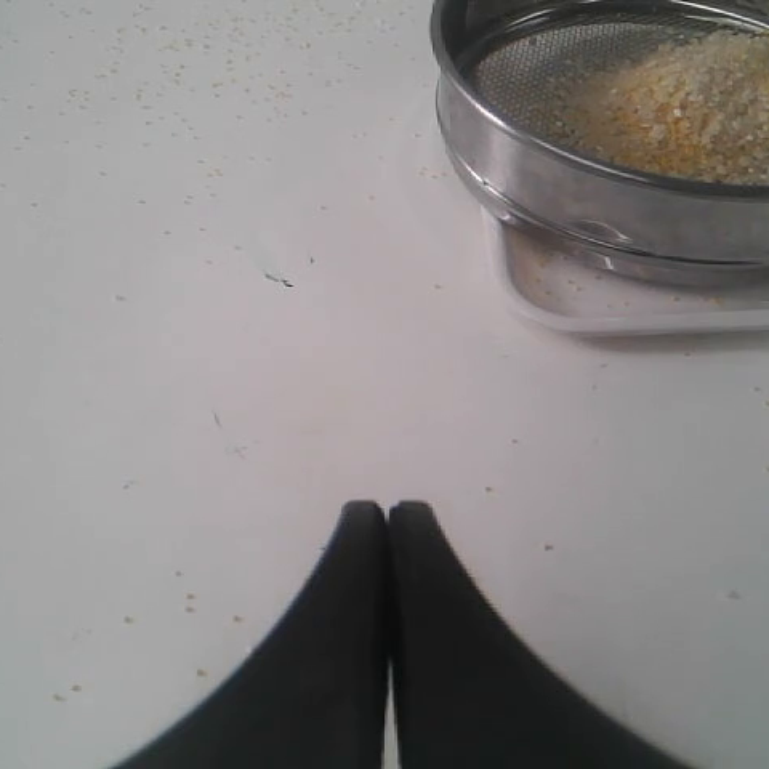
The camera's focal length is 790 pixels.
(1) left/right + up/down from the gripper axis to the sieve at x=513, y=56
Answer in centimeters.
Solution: 6.6 centimeters to the right / 7.0 centimeters up
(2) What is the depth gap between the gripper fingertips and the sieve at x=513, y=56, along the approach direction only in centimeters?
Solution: 30.9 centimeters
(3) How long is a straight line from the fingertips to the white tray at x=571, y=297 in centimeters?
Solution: 20.6 centimeters
